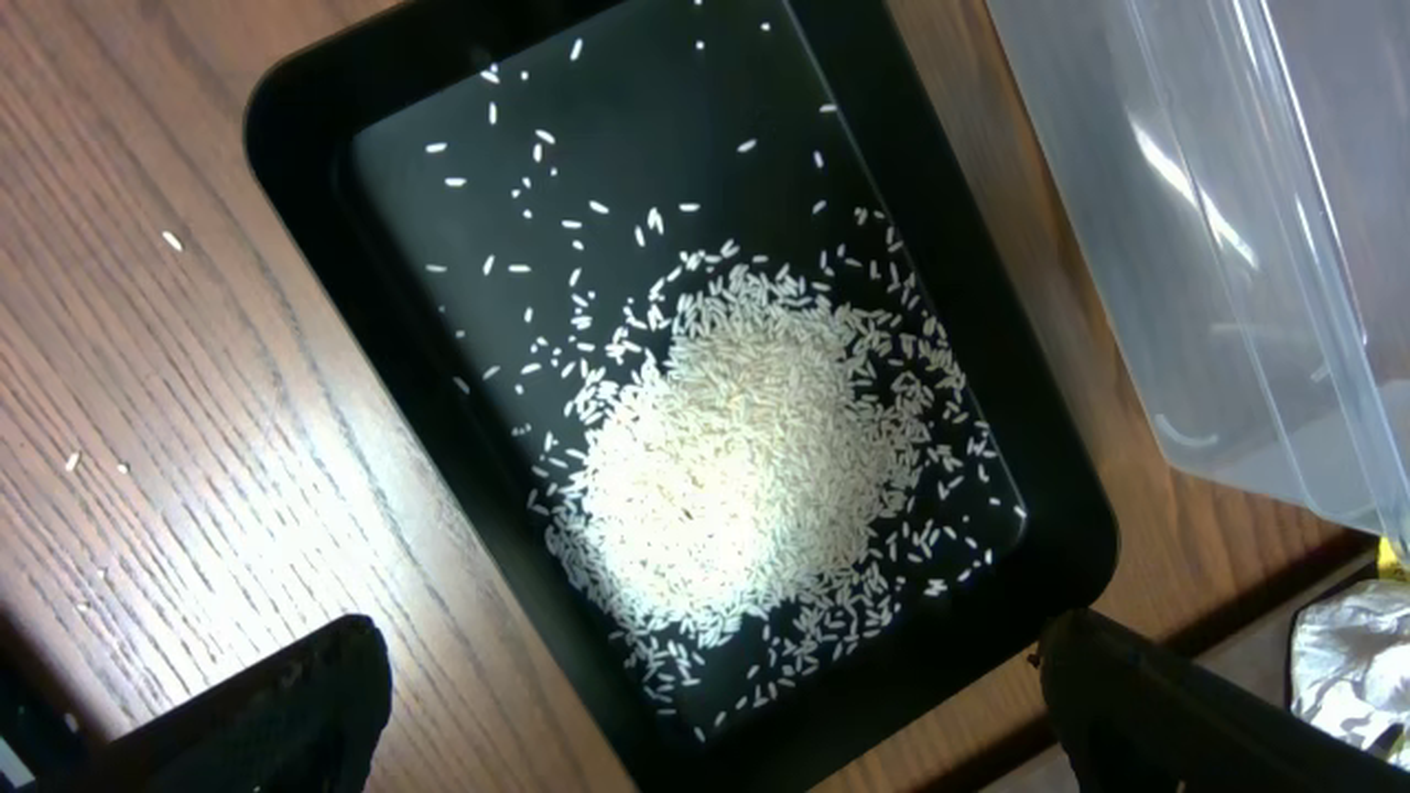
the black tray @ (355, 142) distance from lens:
8.9 inches
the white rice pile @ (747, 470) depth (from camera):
10.3 inches
